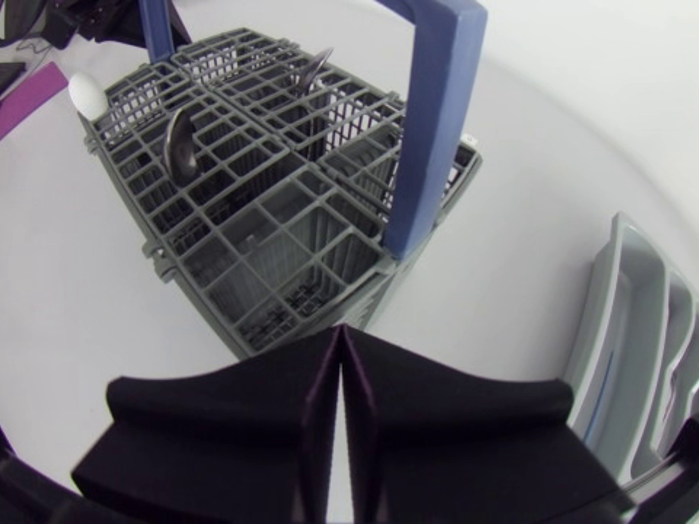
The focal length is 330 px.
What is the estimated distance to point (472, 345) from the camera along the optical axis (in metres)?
0.234

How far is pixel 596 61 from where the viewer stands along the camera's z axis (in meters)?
0.352

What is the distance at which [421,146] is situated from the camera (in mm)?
78

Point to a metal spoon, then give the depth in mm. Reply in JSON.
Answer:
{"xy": [179, 139], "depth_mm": 120}

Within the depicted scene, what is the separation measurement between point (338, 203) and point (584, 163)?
1.440ft

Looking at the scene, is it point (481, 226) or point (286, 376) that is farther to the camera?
point (481, 226)

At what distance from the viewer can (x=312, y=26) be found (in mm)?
473

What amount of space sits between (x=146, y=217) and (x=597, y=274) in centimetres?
36.0

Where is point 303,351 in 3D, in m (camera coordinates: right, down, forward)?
(-0.011, 0.022, 0.080)

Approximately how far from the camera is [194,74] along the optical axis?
0.555ft

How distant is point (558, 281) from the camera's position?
0.271m

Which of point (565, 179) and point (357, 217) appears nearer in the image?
point (357, 217)

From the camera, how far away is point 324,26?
47.8 cm

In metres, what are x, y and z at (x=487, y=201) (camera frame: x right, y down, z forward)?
(0.137, -0.059, 0.307)

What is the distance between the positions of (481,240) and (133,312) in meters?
0.298

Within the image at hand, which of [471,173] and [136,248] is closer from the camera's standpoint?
[471,173]

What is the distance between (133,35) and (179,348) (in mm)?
249

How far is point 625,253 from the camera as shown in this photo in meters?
0.260
